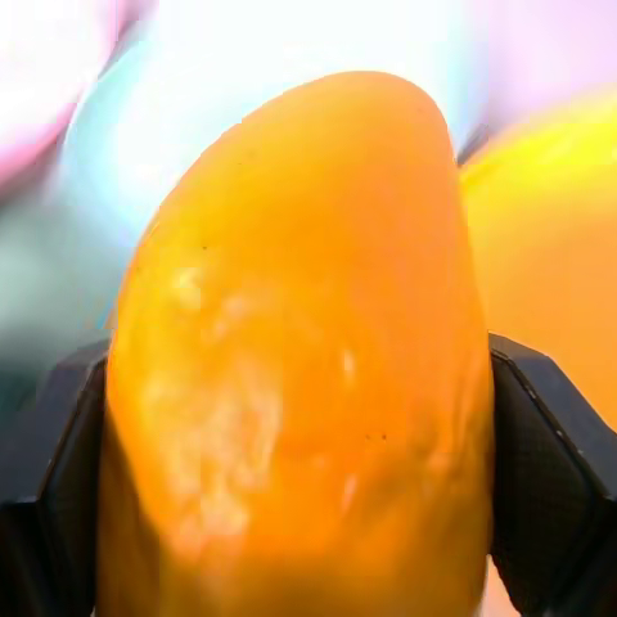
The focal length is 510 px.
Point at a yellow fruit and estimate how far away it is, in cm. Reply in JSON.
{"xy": [300, 391], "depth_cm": 5.9}
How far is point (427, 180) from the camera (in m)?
0.08
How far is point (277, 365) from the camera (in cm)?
6.0
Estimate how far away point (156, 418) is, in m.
0.06
